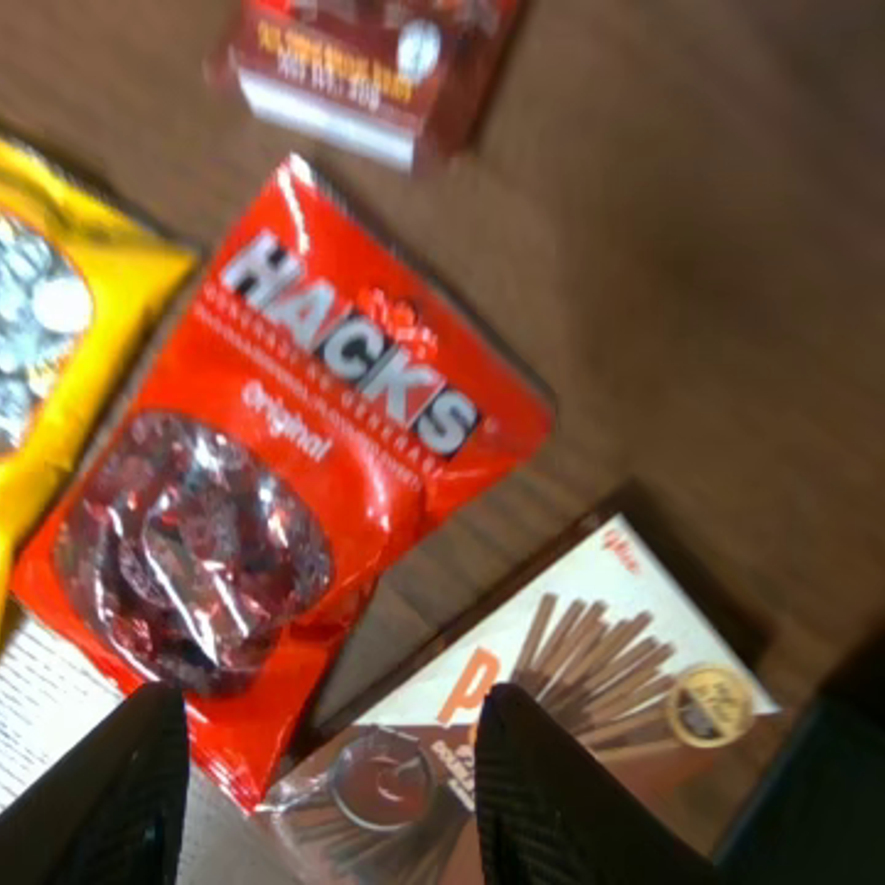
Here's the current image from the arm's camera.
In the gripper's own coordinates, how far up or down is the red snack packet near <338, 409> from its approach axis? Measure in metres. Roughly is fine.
0.02 metres down
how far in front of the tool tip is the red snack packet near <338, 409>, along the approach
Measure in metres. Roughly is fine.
approximately 0.14 metres
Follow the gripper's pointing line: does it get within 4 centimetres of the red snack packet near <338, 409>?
yes
